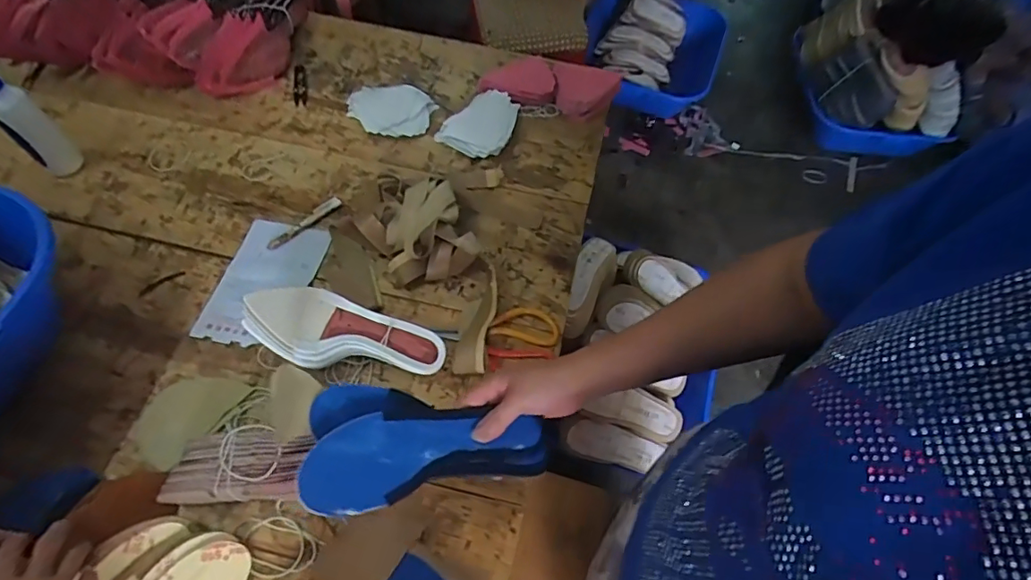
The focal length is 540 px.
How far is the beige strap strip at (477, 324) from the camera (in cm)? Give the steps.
Endpoints: (489, 260), (466, 374)
True size ≈ 16.6 cm
Apparent size = √((489 - 466)² + (374 - 260)²) = 116 px
Depth = focal length · true size / apparent size = 540 · 16.6 / 116 = 77.3 cm
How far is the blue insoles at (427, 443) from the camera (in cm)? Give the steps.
Endpoints: (303, 461), (547, 459)
True size ≈ 22.7 cm
Apparent size = √((547 - 303)² + (461 - 459)²) = 244 px
Depth = focal length · true size / apparent size = 540 · 22.7 / 244 = 50.2 cm
